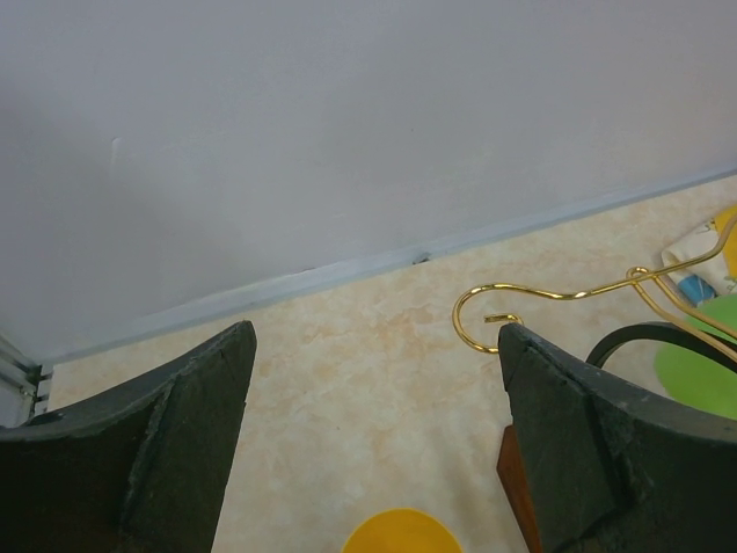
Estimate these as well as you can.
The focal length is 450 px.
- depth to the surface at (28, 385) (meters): 0.577
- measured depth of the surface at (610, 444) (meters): 0.078
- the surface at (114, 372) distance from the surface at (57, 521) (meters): 0.568
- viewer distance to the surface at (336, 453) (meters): 0.476
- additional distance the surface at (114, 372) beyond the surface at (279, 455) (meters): 0.076
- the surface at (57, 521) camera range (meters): 0.063
